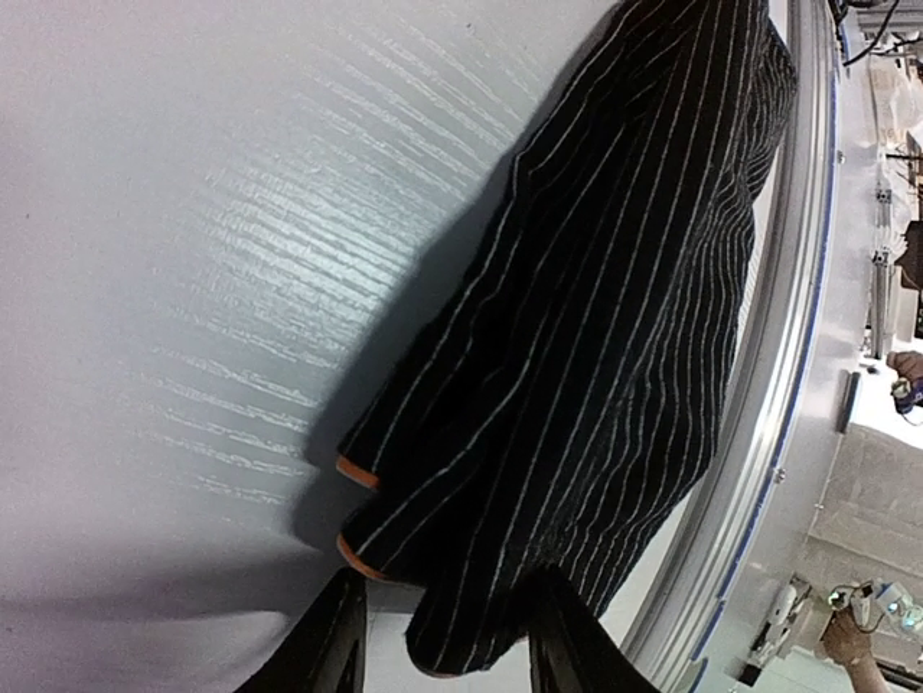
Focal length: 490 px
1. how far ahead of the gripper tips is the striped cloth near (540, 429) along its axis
0.9 cm
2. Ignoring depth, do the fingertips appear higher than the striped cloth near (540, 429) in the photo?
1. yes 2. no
2
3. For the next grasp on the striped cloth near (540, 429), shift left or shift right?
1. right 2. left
1
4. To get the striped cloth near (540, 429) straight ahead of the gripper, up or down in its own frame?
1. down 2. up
2
